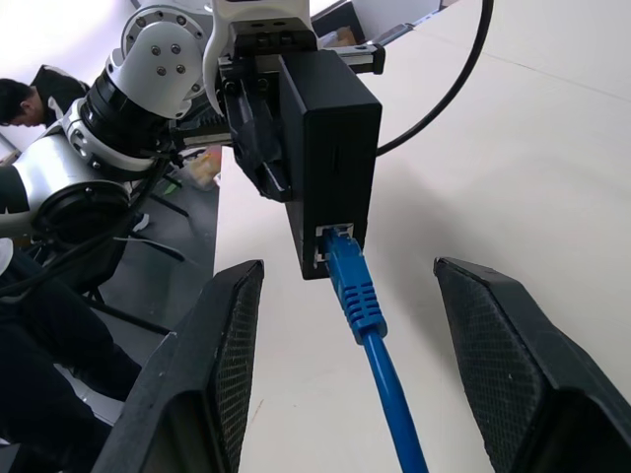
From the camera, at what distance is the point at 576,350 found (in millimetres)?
63

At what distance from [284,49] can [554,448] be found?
0.516 ft

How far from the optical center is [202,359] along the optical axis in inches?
2.43

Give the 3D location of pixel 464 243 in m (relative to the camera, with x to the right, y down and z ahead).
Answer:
(0.107, 0.005, 0.274)

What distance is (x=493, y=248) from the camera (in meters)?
0.260

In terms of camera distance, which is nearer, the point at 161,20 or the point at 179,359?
the point at 179,359

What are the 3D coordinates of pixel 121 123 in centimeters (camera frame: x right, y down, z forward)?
(-12.0, -7.1, 24.2)

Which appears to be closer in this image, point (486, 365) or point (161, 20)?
point (486, 365)

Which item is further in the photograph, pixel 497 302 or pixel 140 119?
pixel 140 119

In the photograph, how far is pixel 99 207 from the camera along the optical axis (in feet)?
0.846

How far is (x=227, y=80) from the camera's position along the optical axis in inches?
6.34

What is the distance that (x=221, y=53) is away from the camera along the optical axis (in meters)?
0.171

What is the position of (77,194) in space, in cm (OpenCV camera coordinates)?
(-15.2, -2.7, 24.9)

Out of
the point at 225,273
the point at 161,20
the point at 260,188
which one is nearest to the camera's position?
the point at 225,273

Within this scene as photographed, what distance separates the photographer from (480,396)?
0.249ft

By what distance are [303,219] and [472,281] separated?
55 mm

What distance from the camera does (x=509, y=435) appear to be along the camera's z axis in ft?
0.213

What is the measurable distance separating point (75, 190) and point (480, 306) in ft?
0.847

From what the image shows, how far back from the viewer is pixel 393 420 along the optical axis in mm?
75

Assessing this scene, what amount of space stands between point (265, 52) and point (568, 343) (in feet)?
0.485

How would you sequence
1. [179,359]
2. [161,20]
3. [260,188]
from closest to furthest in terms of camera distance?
[179,359] < [260,188] < [161,20]

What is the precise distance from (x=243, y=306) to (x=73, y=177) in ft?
0.740

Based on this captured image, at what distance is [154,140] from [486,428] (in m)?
0.250
